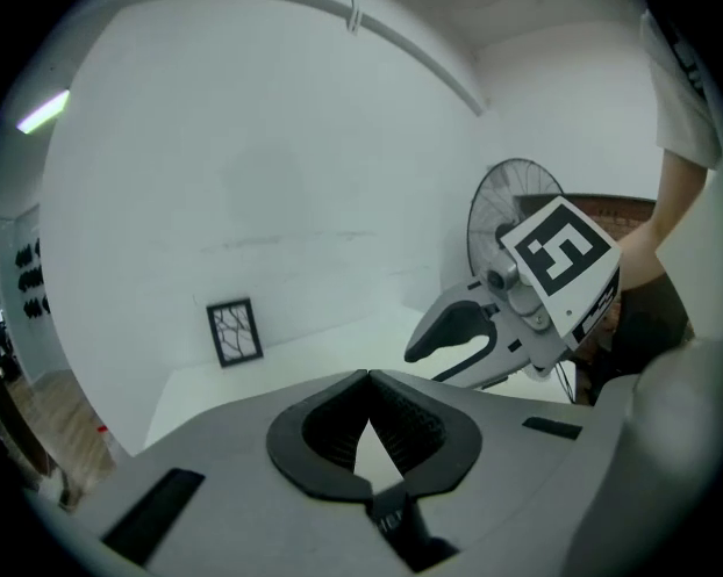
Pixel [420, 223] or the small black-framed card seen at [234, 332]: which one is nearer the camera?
The small black-framed card seen at [234, 332] is nearer.
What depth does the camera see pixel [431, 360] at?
It's about 36.8 centimetres away.
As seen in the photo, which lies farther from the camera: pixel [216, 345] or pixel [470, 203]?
That would be pixel [470, 203].
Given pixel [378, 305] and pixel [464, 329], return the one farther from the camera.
I'd go with pixel [378, 305].
